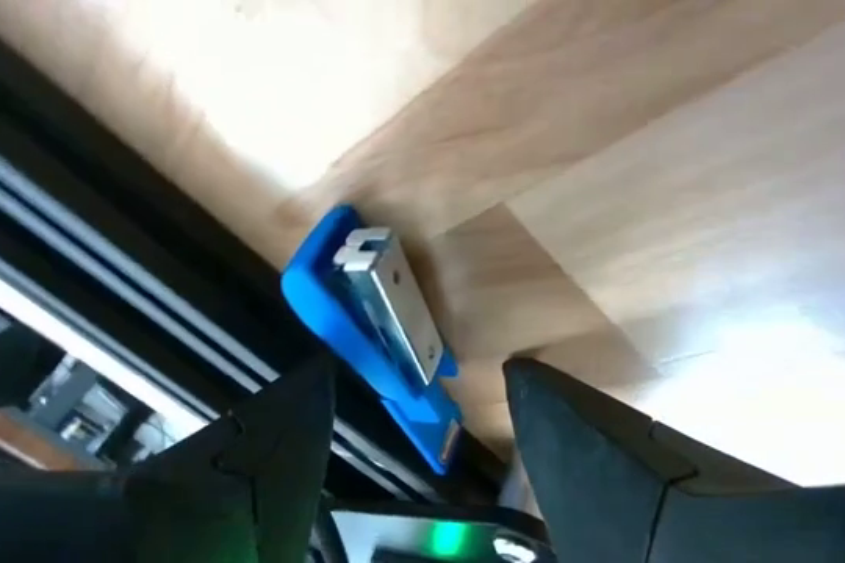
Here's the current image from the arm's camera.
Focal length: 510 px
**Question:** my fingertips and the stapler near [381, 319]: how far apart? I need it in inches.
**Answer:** ~0.9 in

